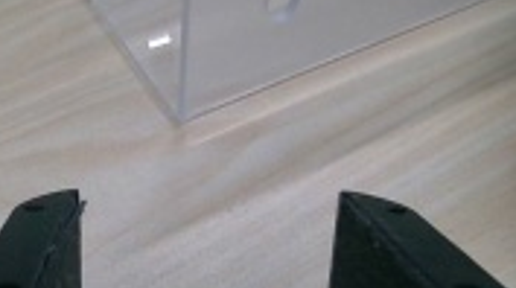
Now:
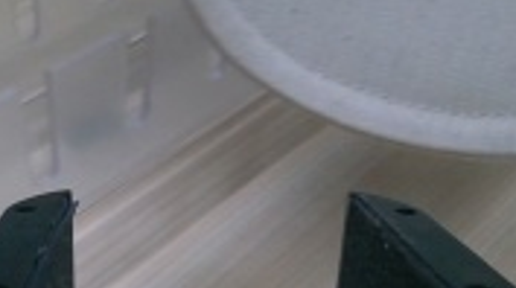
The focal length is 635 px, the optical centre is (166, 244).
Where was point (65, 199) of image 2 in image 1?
on the gripper
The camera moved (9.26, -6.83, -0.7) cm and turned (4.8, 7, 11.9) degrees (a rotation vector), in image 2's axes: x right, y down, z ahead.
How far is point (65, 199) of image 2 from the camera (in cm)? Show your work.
Same point in image 1: it moves with the camera, so can't triangulate
Depth by eye ~ 10.5 cm
